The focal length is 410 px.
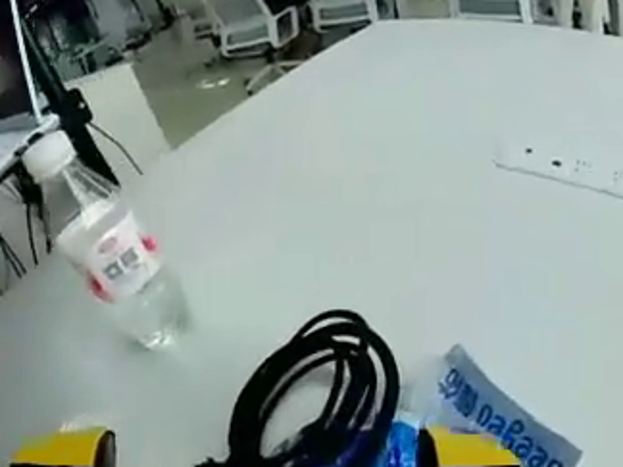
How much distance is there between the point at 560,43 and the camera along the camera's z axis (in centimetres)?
60.7

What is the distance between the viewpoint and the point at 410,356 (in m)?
0.237

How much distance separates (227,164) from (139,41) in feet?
17.106

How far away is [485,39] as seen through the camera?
674 mm

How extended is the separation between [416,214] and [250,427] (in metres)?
0.217

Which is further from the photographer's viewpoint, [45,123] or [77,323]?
[45,123]

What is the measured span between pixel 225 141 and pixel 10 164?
0.972ft

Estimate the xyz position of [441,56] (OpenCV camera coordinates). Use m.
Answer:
(0.233, -0.305, 0.637)

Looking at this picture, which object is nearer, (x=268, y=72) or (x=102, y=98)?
(x=102, y=98)

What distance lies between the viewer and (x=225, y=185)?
18.15 inches

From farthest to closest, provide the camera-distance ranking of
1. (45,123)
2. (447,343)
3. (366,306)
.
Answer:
(45,123), (366,306), (447,343)

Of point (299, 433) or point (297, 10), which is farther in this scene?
point (297, 10)

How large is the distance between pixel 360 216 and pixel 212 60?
14.702 ft

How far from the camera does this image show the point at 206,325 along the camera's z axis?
0.297 meters

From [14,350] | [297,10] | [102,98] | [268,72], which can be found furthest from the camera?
[268,72]

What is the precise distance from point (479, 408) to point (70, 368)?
1.025 feet

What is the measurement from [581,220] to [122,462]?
386 mm

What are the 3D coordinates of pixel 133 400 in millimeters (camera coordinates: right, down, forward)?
(-125, 120, 253)

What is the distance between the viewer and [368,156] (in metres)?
0.428

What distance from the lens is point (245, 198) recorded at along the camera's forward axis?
16.75 inches

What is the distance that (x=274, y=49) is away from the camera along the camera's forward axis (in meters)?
2.843

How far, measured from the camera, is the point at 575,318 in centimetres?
22.1

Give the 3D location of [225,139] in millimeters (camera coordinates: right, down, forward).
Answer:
(-121, -137, 570)
